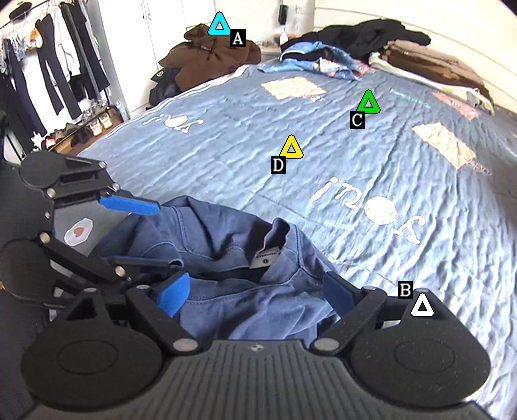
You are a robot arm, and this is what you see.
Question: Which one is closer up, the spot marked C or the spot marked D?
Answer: spot marked D

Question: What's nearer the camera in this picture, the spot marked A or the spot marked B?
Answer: spot marked B

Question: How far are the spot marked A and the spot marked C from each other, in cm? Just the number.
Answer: 214.7

